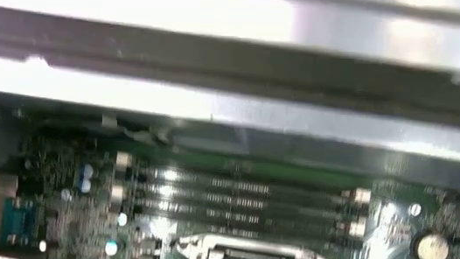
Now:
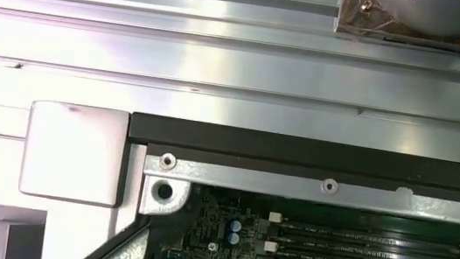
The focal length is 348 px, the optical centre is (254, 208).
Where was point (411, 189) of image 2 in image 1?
[44, 59]
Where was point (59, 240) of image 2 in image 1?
out of view
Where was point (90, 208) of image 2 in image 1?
out of view
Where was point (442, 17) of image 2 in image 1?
out of view
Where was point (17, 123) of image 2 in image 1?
out of view
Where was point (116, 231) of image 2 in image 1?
out of view
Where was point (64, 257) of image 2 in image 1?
out of view
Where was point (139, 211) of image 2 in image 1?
out of view
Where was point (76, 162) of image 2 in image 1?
out of view
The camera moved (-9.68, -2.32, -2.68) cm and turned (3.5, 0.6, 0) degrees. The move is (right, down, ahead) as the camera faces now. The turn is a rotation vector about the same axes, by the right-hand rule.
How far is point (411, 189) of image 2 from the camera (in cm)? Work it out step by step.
Match in image 1: (44, 59)
Lens distortion: small
Without the rotation = (44, 59) rotated by (-3.5, -0.6, 0) degrees = (44, 83)
Parallax in x = 44 − 411 = -367 px
Pixels from centre = 44 − 254 = -210 px
Depth = (focal length × move right − pixels from centre × move ahead) ÷ parallax = (348 × (-9.68) − (-210) × (-2.68)) ÷ (-367) = (-3368.64 − 562.8) ÷ (-367) = -3931.44 ÷ (-367) = 10.7 cm
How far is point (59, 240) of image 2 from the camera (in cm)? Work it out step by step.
Match in image 1: out of view, so can't triangulate
Estimated depth ≈ 10.8 cm
